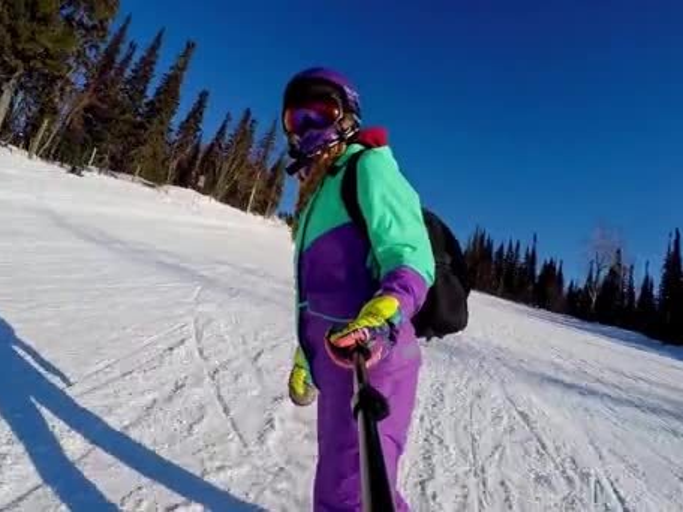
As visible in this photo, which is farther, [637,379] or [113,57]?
[113,57]

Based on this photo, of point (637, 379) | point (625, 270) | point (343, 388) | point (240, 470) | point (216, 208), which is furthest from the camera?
point (625, 270)

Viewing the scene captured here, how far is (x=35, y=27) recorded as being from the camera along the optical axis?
2524 centimetres

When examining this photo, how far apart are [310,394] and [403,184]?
1.13 meters

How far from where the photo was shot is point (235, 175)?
64222 millimetres

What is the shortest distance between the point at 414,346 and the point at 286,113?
1.09 meters

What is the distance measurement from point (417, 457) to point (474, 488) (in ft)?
1.62

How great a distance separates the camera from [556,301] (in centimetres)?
6947

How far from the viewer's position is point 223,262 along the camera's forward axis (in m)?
12.3

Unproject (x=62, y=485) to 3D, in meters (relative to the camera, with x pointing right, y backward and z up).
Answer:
(-1.39, -2.58, -1.15)

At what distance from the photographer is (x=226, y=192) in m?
66.7

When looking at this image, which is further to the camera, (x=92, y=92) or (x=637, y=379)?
(x=92, y=92)

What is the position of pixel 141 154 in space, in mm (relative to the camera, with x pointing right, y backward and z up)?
(-19183, -49542, 9710)

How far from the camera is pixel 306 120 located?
207 centimetres

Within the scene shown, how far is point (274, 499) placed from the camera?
2886 mm

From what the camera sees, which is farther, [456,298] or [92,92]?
[92,92]

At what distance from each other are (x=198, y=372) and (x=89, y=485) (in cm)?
205

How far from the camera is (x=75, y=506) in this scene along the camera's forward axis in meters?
2.44

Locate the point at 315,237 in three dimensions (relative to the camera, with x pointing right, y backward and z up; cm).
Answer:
(-10, -191, 7)

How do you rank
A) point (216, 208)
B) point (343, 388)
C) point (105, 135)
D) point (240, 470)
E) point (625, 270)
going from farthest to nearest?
1. point (625, 270)
2. point (105, 135)
3. point (216, 208)
4. point (240, 470)
5. point (343, 388)

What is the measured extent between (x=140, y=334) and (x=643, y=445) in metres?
5.32

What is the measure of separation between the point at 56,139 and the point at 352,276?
5064 centimetres

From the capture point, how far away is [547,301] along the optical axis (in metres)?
70.6
